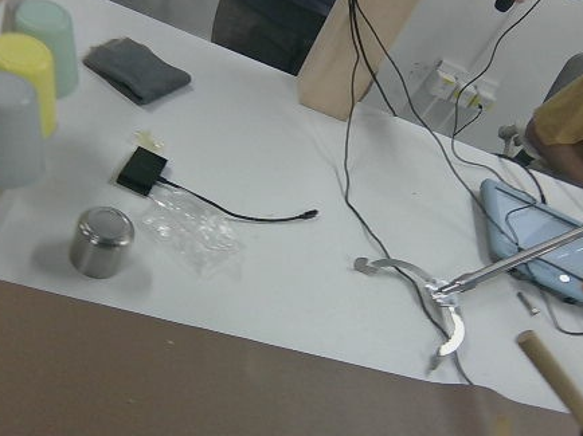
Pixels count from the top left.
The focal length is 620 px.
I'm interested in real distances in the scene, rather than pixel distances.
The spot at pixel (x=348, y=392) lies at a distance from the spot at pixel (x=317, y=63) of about 64.4 centimetres.
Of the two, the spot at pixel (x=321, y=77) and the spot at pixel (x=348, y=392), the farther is the spot at pixel (x=321, y=77).
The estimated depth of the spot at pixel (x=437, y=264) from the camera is 93.4 centimetres.
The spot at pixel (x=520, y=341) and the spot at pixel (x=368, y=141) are 84.4 centimetres apart.
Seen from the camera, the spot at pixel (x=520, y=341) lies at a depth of 28.7 centimetres.
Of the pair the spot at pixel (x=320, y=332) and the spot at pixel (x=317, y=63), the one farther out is the spot at pixel (x=317, y=63).
